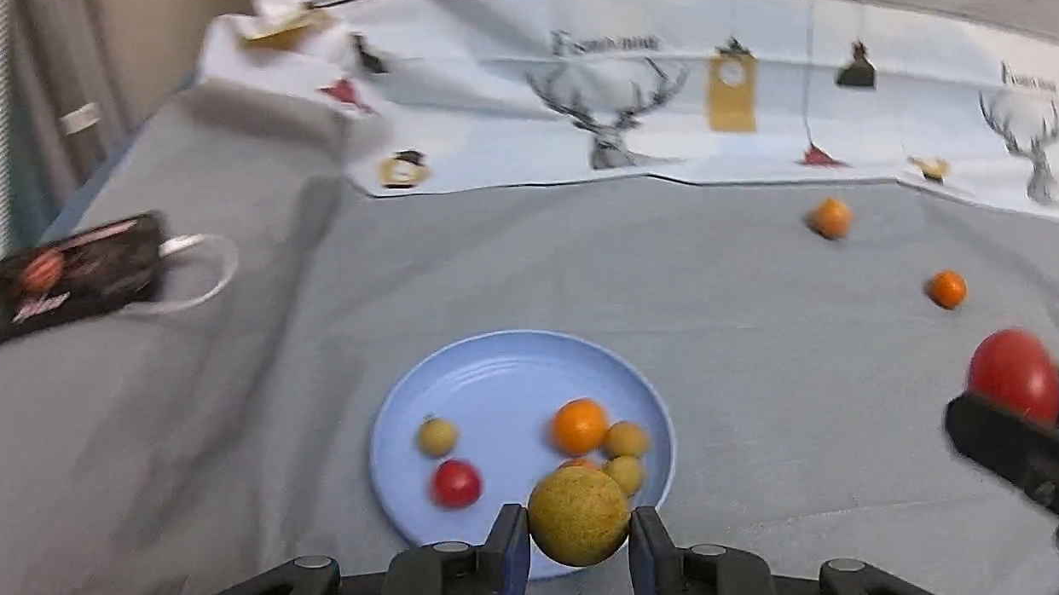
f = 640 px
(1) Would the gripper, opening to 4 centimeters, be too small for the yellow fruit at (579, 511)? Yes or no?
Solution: No.
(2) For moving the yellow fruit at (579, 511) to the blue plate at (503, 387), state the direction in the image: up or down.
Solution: up
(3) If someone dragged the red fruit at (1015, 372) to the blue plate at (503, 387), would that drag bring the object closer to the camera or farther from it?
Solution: farther
